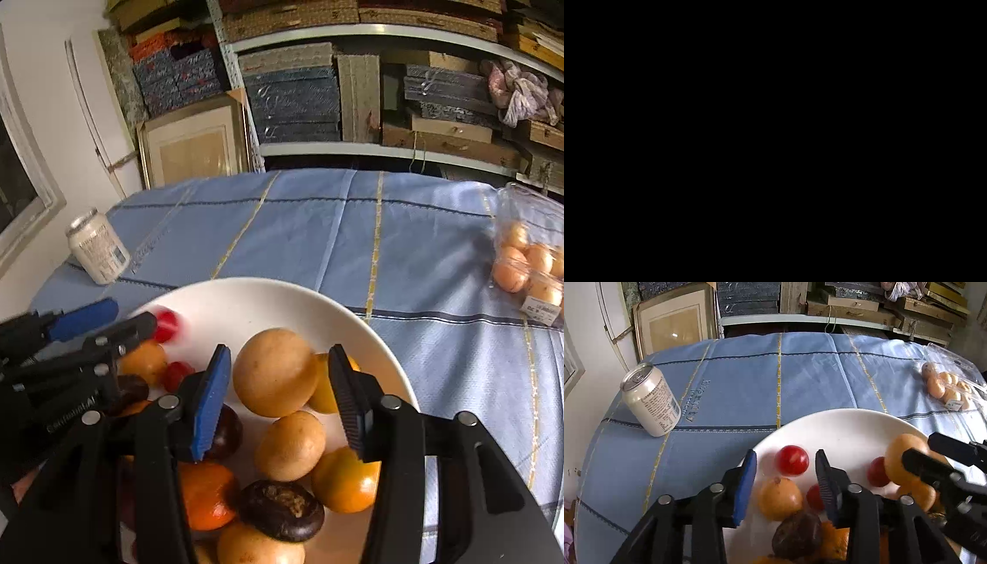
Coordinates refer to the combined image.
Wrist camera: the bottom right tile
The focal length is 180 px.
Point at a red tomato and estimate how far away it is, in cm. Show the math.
Position in the image: (792, 460)
Endpoints: (775, 460), (809, 460)
Size in pixels = 809 − 775 = 34 px
Physical size ≈ 3.0 cm
Depth = focal length × physical size / size in pixels = 180 × 3.0 / 34 = 15.9 cm
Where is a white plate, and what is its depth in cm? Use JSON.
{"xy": [830, 420], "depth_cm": 18.8}
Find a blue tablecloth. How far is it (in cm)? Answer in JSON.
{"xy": [809, 382], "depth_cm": 27.9}
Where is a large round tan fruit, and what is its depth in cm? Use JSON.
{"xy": [897, 457], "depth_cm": 12.6}
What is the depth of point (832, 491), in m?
0.08
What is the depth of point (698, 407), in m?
0.24
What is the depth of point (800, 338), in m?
0.37
